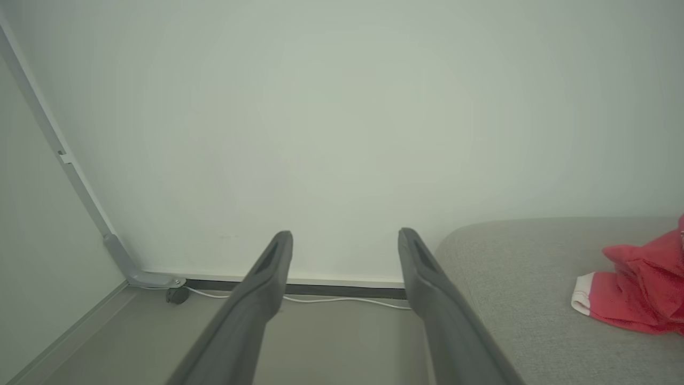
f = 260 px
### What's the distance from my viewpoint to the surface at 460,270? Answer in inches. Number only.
15.0

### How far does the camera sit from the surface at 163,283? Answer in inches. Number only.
33.9

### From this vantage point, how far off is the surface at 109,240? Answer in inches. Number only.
31.8

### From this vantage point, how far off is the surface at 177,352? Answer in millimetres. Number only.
686

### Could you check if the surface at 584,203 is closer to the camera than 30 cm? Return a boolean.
false

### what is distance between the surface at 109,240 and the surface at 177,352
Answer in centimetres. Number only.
42.1

